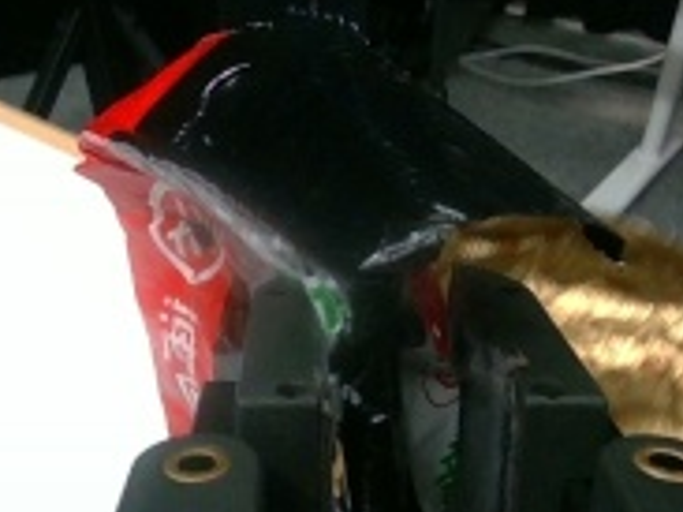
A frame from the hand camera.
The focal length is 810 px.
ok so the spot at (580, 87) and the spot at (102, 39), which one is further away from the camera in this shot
spot at (580, 87)

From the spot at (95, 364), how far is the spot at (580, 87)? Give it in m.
1.74

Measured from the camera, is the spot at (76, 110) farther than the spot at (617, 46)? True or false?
false

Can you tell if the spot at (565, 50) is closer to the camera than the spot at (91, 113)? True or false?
false

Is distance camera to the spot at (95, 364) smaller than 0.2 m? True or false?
false

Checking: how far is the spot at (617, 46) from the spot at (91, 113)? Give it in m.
1.28

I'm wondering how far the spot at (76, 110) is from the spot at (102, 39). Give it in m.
0.24

